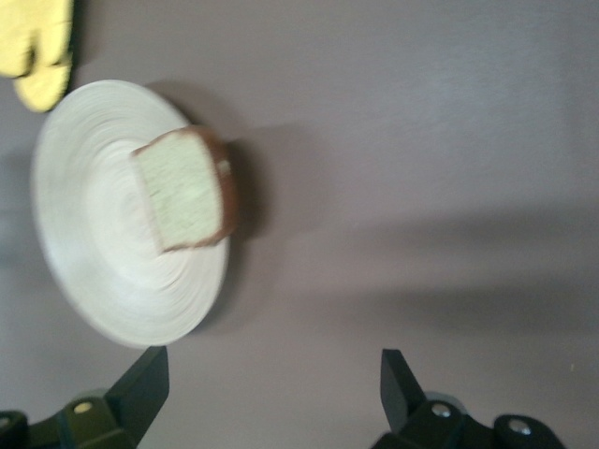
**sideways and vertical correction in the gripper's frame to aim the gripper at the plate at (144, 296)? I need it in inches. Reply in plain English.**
Go 7.3 in to the left and 2.5 in down.

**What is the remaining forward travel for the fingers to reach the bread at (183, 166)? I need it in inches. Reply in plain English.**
Roughly 7.7 in ahead of the tips.

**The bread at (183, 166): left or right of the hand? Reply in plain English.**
I'm going with left.

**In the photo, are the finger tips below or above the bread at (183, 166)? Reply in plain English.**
The finger tips appear below the bread at (183, 166) in the photo.

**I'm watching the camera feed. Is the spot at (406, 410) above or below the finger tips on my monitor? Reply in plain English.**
In the photo, the spot at (406, 410) is below the finger tips.

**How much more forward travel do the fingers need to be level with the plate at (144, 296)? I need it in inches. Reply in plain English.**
11.3 in more.

